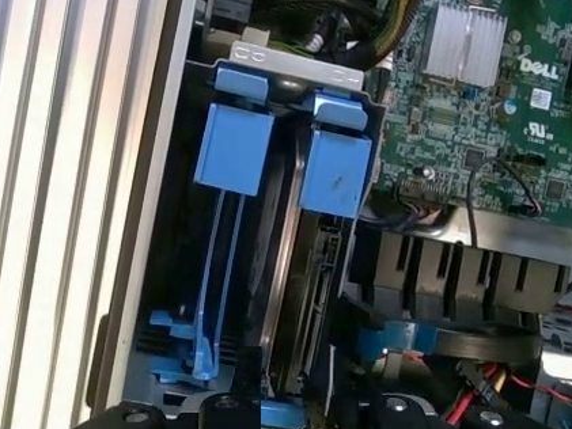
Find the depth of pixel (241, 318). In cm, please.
21.4 cm

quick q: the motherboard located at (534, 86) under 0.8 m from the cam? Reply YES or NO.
YES

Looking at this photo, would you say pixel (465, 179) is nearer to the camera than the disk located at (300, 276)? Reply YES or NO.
NO

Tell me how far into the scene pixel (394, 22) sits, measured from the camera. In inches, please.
9.5 in

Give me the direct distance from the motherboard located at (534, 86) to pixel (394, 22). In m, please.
0.144 m

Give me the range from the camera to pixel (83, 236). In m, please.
0.322 m

